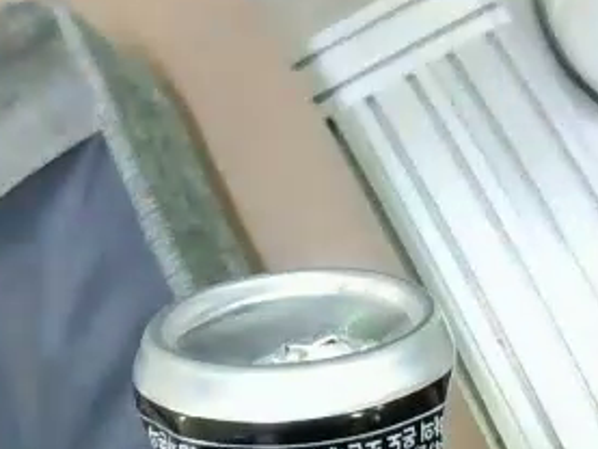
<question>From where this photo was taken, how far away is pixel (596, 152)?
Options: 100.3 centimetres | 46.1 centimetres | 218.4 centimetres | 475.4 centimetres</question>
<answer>46.1 centimetres</answer>
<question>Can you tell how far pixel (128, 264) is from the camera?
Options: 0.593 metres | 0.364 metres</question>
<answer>0.364 metres</answer>
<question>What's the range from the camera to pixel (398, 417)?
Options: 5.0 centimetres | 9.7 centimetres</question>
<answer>9.7 centimetres</answer>
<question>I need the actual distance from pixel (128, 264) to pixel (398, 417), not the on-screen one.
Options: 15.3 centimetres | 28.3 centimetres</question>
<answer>28.3 centimetres</answer>
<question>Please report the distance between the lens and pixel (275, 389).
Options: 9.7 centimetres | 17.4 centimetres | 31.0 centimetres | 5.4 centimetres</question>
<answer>9.7 centimetres</answer>
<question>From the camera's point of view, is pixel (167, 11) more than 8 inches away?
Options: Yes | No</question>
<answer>Yes</answer>
